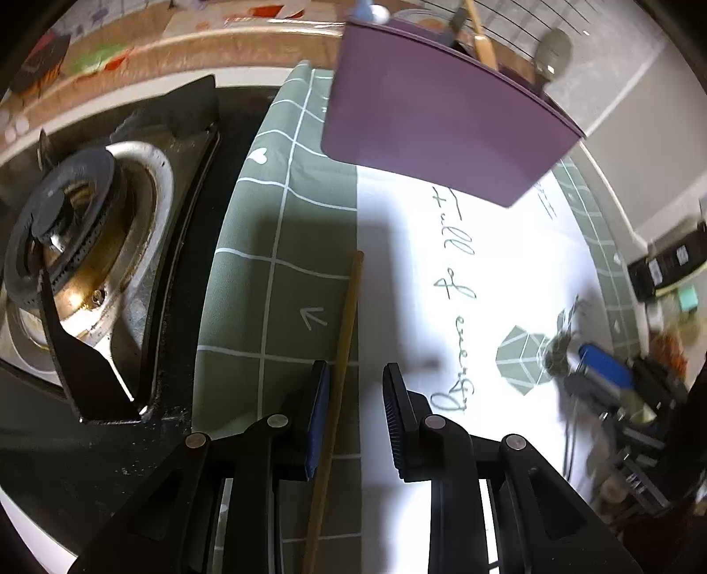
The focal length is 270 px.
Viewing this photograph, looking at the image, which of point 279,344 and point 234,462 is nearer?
point 234,462

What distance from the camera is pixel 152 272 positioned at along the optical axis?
11.0 cm

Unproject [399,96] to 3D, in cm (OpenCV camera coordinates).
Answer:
(2.7, -12.0, 12.7)

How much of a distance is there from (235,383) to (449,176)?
198 millimetres

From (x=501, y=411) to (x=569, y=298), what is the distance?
0.471 ft

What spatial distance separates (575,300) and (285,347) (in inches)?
10.24

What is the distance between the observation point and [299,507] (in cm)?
9.9

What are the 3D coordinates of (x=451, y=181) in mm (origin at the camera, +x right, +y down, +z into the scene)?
(76, -93, 191)

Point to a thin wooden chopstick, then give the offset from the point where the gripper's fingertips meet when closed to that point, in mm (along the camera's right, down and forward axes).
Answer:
(347,318), offset (-3, -25, 10)

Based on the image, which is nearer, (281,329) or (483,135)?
(281,329)

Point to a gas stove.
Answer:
(75, 230)

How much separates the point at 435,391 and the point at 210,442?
0.12 meters

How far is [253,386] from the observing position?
109mm

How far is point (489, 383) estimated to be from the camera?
0.489 feet

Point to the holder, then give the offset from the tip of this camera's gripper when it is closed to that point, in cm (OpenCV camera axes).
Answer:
(442, 128), offset (5.7, -14.6, 1.5)

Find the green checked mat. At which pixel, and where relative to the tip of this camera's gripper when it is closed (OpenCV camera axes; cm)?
(265,287), offset (-4.2, -4.0, -0.5)

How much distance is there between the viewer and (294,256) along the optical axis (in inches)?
5.46

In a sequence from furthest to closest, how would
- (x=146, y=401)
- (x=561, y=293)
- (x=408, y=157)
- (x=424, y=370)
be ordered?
1. (x=561, y=293)
2. (x=408, y=157)
3. (x=424, y=370)
4. (x=146, y=401)

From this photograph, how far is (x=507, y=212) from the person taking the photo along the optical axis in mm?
212

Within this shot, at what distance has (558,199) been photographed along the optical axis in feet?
0.86

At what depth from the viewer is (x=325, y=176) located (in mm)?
169
